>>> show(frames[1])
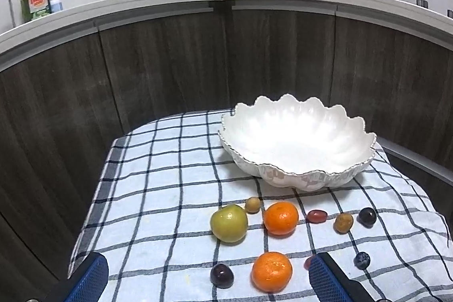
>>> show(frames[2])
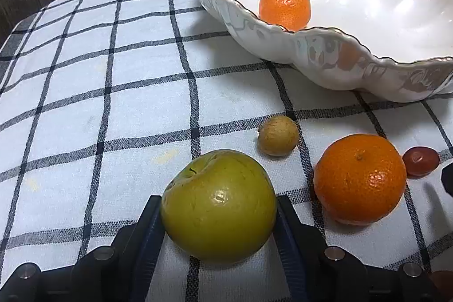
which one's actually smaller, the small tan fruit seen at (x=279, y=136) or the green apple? small tan fruit
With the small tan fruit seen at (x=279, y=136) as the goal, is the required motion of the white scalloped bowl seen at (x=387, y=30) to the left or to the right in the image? left
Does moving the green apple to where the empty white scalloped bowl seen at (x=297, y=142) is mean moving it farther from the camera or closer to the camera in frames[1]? farther
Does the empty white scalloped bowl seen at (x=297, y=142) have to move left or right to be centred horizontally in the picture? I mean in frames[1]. left
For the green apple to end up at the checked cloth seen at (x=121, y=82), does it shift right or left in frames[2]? left
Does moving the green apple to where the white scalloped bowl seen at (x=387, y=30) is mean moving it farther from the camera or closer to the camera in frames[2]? farther
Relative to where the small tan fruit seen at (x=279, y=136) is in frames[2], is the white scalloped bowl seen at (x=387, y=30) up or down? up
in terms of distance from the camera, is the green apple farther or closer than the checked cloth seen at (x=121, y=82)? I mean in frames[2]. closer
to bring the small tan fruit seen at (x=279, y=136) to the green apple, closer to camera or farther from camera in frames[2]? closer
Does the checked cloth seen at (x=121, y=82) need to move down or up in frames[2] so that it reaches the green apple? down
